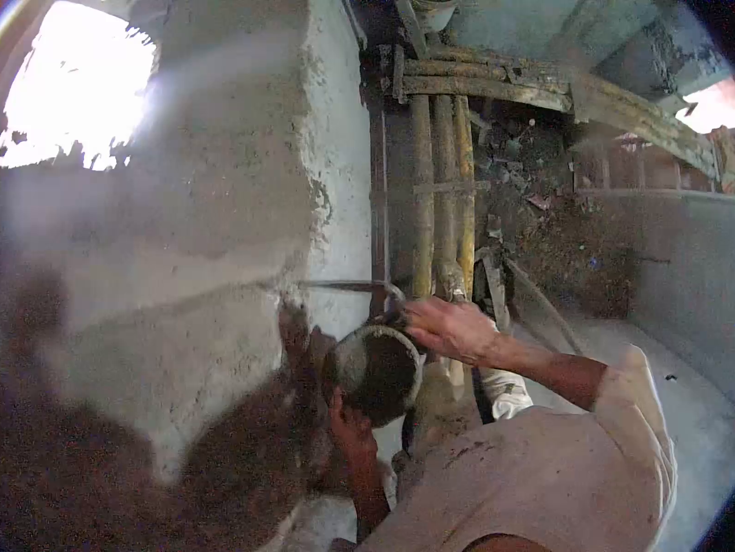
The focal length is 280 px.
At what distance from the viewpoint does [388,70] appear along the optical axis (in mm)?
1106

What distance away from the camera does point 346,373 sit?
0.707 m

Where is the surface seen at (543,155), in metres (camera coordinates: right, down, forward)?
(1.964, -1.331, 2.480)

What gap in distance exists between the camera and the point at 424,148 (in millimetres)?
1248

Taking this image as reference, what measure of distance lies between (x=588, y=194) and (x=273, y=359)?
357.3 centimetres

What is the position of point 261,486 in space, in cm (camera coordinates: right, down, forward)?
(-23.6, 48.1, 47.9)

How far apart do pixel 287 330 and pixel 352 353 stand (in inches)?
6.73

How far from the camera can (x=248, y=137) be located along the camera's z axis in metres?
0.419

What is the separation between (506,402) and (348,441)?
1.600ft

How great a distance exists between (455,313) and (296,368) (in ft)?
1.550

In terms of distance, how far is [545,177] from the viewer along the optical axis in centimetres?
249.4

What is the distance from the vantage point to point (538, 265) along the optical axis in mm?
2644

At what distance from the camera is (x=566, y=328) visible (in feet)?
5.187

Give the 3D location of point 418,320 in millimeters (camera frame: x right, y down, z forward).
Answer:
(74, 64, 400)

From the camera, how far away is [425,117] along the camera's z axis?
122.5 cm

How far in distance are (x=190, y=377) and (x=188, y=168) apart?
28.6cm

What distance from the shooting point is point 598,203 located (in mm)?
2428
